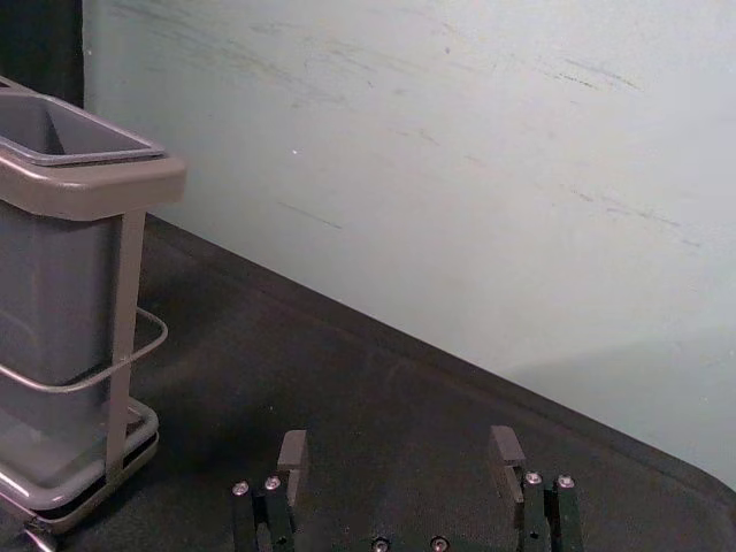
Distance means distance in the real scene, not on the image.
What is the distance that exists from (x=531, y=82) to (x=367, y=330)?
414 mm

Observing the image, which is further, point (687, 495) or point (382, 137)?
point (382, 137)

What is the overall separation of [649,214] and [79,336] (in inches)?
25.80

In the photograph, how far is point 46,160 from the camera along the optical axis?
0.130 m

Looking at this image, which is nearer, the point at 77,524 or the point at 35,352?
the point at 35,352

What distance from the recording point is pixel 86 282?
159 mm

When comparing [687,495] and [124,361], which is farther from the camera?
[687,495]

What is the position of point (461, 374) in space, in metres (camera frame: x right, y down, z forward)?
(0.081, 0.083, 0.387)

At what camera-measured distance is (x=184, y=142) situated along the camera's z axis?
78.2 cm

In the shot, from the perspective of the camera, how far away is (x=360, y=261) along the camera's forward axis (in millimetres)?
763

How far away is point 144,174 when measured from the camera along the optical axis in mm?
150

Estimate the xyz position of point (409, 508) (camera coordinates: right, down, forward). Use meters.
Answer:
(0.025, 0.138, 0.268)

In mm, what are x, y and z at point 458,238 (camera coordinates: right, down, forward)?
(140, -59, 696)

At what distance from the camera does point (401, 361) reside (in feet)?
1.252

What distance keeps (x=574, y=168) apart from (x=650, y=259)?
0.164 metres

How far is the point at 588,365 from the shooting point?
699 mm

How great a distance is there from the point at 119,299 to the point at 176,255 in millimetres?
271

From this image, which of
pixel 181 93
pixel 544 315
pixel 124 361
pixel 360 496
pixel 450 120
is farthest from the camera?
pixel 181 93

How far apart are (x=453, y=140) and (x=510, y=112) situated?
0.084m

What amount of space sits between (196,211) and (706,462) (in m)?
0.942

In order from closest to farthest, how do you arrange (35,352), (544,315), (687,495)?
(35,352) < (687,495) < (544,315)

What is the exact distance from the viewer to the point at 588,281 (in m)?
0.654

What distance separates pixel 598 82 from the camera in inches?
22.25
